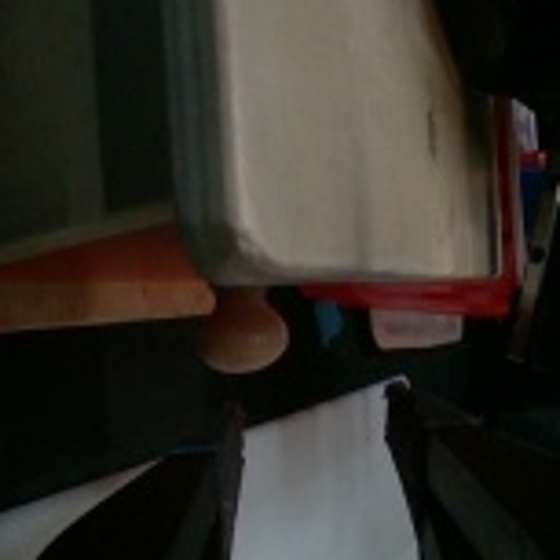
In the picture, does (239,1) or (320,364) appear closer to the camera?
(239,1)

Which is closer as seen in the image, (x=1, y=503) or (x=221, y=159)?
(x=221, y=159)

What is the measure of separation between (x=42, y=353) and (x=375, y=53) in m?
0.104

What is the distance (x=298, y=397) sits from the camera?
0.254m

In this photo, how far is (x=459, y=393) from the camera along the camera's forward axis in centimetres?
44.2

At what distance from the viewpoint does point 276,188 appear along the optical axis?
7.0 cm

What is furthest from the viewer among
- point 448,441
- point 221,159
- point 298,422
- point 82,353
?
point 298,422

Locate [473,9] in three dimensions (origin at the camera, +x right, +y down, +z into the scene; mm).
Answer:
(47, -49, 139)

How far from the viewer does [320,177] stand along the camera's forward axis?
0.080 m

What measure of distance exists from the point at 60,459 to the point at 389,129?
0.358ft

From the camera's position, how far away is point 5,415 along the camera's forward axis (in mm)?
143

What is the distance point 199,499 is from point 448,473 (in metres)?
0.045

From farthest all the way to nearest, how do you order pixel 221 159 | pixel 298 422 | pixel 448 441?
1. pixel 298 422
2. pixel 448 441
3. pixel 221 159

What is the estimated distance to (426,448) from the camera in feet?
0.372

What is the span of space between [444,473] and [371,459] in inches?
8.34

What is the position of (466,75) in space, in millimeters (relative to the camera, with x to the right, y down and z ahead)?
(51, -42, 157)

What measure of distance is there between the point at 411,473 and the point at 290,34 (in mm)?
79

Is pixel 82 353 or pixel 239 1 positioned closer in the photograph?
pixel 239 1

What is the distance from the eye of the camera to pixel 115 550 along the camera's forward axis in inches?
3.23

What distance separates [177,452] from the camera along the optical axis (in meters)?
0.114

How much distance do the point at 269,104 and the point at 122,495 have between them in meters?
0.058

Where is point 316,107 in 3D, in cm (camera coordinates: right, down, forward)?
(0.5, -1.8, 8.1)

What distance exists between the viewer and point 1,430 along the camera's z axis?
0.142 meters
